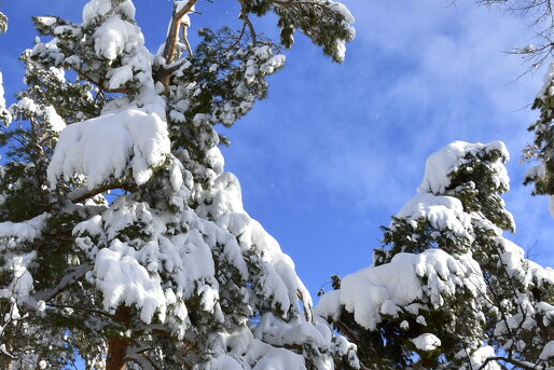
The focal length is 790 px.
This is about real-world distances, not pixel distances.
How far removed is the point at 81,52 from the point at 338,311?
5739mm

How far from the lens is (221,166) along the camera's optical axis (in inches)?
458

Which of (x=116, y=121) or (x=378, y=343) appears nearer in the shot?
(x=116, y=121)

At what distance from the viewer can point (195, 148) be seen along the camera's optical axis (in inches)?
439

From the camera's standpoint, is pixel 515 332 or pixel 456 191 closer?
pixel 515 332

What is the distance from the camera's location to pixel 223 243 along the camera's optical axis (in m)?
10.6

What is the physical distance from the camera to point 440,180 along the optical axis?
47.1 feet

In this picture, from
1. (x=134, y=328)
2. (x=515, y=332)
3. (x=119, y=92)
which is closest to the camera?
(x=515, y=332)

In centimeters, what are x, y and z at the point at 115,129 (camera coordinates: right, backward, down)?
(-190, -917, -65)

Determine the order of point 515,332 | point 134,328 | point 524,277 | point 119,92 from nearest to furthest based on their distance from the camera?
point 515,332
point 134,328
point 119,92
point 524,277

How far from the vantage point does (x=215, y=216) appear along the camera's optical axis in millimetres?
11703

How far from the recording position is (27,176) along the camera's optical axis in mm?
10684

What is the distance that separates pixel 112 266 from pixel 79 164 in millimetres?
1668

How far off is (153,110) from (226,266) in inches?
90.9

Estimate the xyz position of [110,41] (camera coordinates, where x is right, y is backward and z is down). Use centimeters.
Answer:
(-221, -1036, -189)

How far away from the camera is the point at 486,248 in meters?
13.7

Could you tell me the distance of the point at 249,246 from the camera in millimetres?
11328

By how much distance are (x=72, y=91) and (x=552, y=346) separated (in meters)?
7.67

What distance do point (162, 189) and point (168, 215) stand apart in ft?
1.14

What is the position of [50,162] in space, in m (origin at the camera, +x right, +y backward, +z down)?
(-2.90, -9.85, -0.29)

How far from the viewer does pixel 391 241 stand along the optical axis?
13661mm

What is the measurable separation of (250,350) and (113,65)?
4.29 metres

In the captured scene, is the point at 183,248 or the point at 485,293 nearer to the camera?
the point at 183,248
